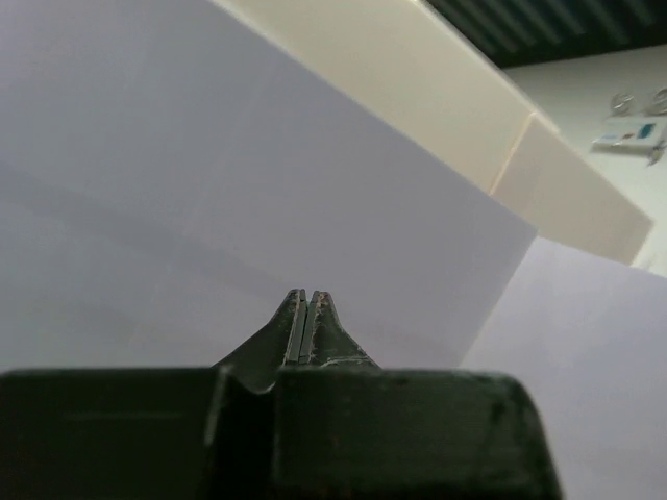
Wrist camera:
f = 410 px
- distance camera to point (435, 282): 95 centimeters.
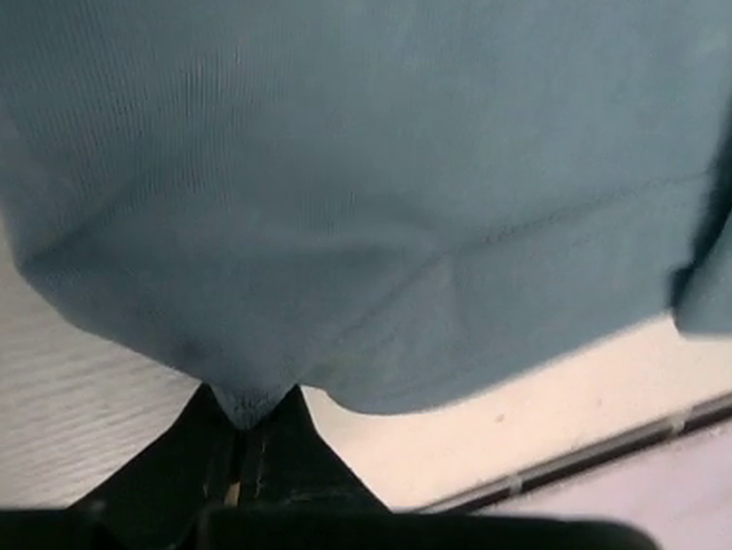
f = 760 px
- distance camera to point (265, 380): 13 centimeters.
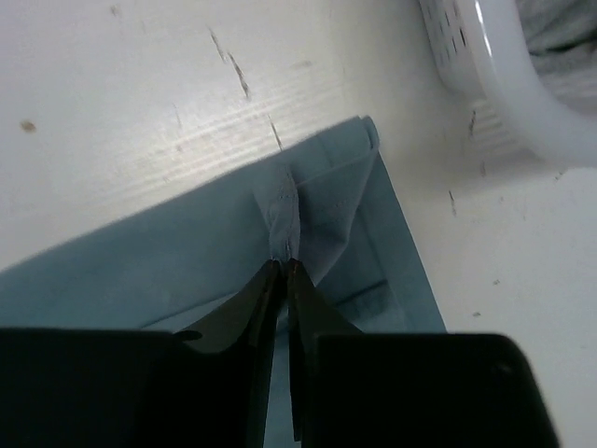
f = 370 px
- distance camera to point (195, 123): 19 centimeters.
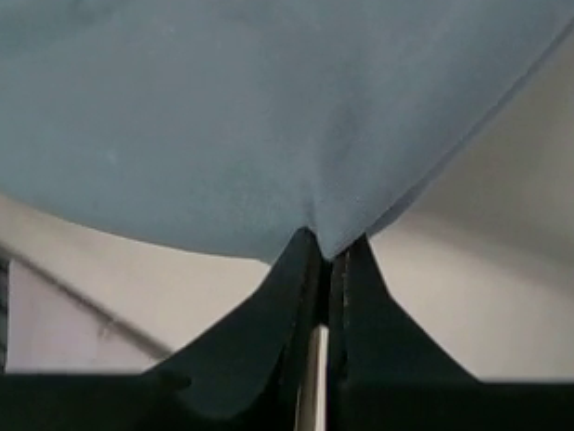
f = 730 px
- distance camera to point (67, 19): 30 centimeters.
